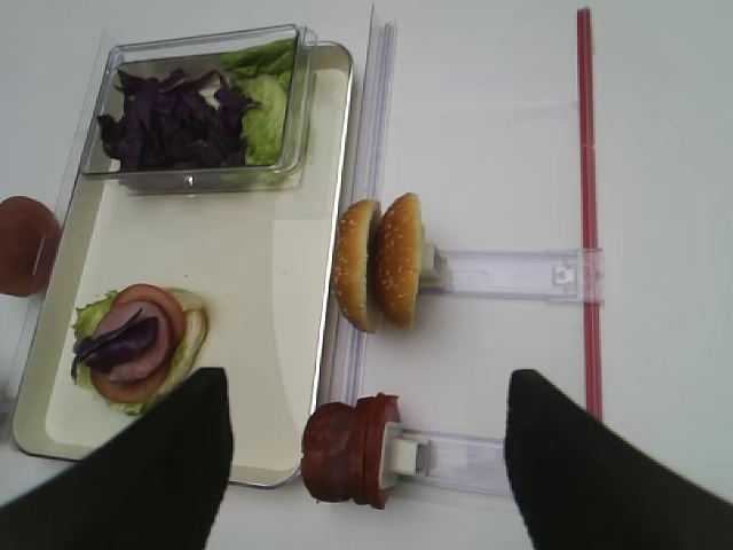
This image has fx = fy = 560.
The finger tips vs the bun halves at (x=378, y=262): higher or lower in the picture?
In the picture, the finger tips appear lower than the bun halves at (x=378, y=262).
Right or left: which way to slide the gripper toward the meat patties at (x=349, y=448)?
Left.
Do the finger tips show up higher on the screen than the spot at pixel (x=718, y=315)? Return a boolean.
False.
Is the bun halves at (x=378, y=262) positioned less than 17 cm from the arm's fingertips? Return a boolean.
False
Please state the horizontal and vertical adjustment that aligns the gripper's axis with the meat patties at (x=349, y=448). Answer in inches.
The gripper should go 0.4 in to the left and 6.4 in down.
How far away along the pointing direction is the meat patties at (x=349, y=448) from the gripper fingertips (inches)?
Looks like 7.0 in.
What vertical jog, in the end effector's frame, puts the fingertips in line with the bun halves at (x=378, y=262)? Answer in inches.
The TCP, moving up or down in the tool frame to center on the bun halves at (x=378, y=262), needs to go 2.5 in down.
